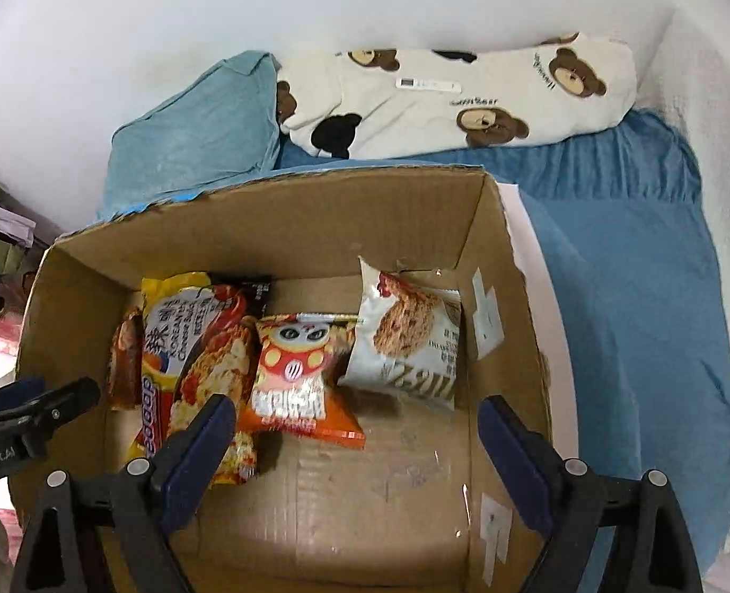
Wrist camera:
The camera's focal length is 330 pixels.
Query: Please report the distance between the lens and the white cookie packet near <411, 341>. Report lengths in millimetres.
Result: 194 millimetres.
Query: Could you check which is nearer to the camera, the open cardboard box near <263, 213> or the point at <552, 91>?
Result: The open cardboard box near <263, 213>.
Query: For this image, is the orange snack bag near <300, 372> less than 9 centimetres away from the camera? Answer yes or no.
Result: No.
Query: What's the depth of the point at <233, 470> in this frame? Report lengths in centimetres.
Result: 18.8 centimetres.
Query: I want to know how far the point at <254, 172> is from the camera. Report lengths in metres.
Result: 0.784 metres.
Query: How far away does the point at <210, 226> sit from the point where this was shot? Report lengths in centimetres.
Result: 19.1 centimetres.
